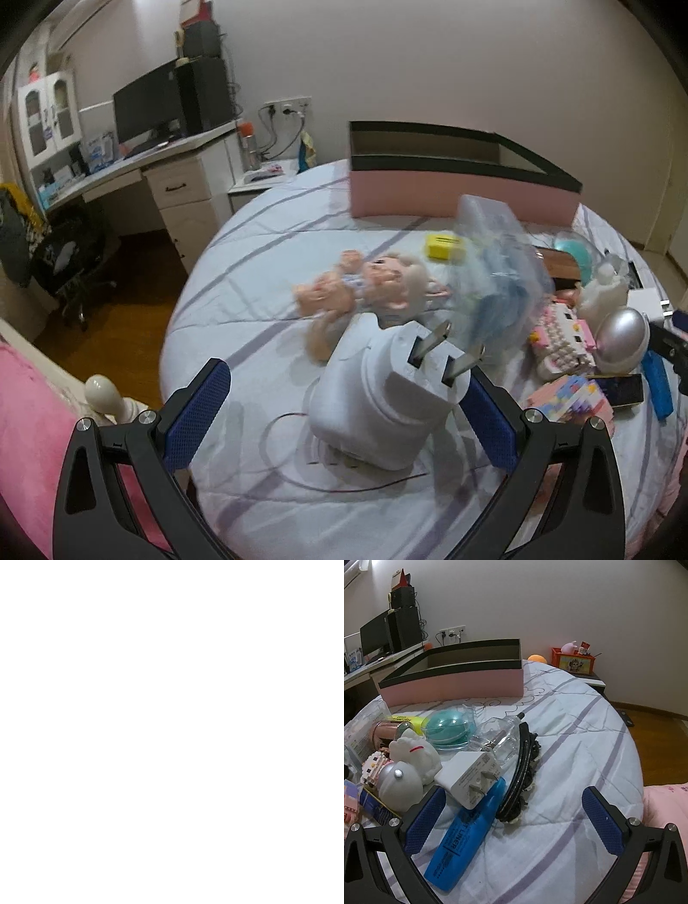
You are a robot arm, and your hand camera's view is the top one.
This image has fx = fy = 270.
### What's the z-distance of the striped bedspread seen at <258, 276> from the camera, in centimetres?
Close to 18.1 centimetres.

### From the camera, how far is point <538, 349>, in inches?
Point <538, 349> sits about 4.2 inches away.

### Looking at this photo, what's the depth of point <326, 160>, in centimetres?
Close to 134.4 centimetres.

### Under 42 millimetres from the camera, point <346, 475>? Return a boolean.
False

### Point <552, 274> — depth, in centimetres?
Depth: 12.7 centimetres.

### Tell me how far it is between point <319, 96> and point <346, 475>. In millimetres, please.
Best guess: 1440 millimetres.

